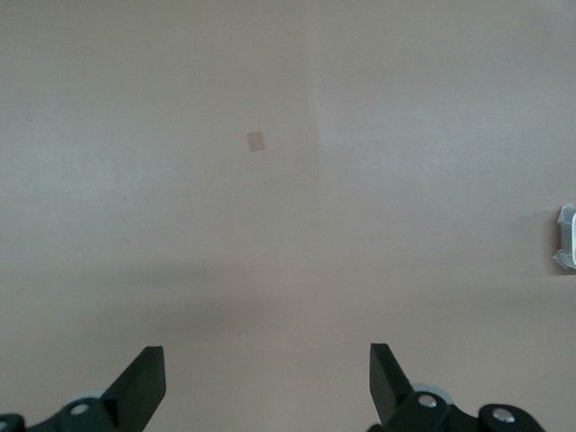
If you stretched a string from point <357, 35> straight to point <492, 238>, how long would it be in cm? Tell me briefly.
From point <357, 35> to point <492, 238> it is 38.7 centimeters.

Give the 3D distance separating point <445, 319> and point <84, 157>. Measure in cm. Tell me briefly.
Taking depth into account, point <445, 319> and point <84, 157> are 64.4 centimeters apart.

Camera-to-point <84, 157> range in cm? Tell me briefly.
Seen from the camera, point <84, 157> lies at a depth of 56.5 centimeters.

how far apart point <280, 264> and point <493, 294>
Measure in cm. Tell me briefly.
Straight-line distance, point <280, 264> to point <493, 294>: 34.9 centimeters.

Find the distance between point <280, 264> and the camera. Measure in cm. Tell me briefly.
From the lens, point <280, 264> is about 56.7 centimeters away.

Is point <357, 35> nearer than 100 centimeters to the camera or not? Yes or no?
Yes.

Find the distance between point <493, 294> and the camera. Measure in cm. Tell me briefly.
Along the camera's viewing axis, point <493, 294> is 56.0 centimeters out.

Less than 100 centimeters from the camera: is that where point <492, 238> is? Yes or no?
Yes.

